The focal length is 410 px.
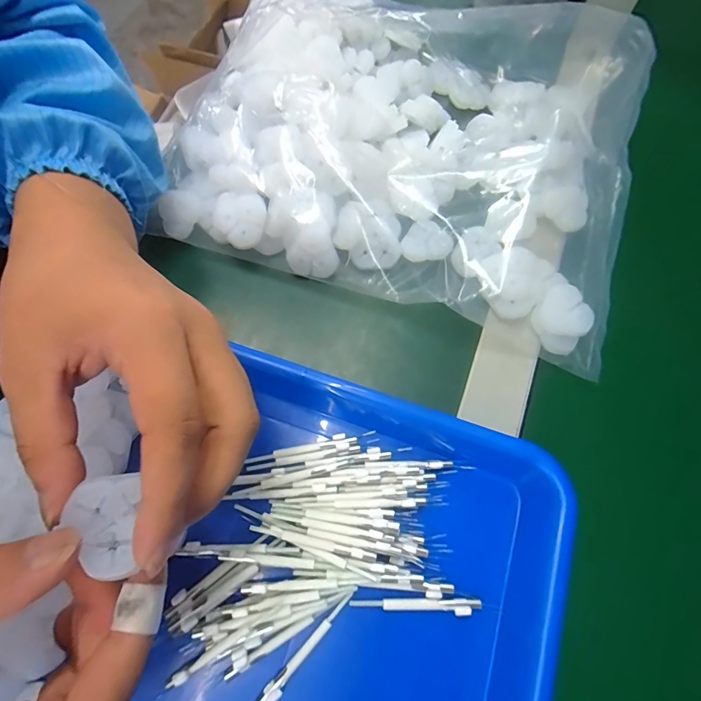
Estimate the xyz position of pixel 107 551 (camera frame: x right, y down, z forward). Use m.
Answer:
(-0.091, 0.074, 0.149)

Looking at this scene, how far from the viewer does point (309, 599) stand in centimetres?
22.0

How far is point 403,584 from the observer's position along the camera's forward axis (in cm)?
22.8

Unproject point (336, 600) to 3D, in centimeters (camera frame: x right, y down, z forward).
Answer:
(-0.8, 13.5, 22.4)

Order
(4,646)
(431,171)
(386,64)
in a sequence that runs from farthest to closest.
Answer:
1. (386,64)
2. (431,171)
3. (4,646)

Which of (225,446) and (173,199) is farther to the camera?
(173,199)

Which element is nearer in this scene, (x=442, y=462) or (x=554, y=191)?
(x=442, y=462)

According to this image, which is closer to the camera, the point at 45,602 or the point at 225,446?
the point at 225,446

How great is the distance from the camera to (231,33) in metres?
0.657

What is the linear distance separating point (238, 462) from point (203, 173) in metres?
0.244

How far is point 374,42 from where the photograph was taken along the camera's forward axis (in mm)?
364

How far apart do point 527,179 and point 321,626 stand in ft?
0.973

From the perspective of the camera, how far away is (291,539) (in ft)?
0.756

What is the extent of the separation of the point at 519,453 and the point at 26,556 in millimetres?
228

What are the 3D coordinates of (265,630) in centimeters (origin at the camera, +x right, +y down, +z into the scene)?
(-4.5, 14.7, 21.5)

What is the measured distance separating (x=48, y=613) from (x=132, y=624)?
10.8cm

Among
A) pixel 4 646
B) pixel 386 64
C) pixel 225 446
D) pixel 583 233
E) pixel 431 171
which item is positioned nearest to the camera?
pixel 225 446

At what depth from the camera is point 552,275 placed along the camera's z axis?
303 millimetres

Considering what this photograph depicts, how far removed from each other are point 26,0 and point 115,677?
0.343m

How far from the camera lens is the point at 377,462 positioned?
0.831 feet

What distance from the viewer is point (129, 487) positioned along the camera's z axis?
15.5 cm

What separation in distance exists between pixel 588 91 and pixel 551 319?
22.7 centimetres

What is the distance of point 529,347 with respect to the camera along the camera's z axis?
11.47 inches
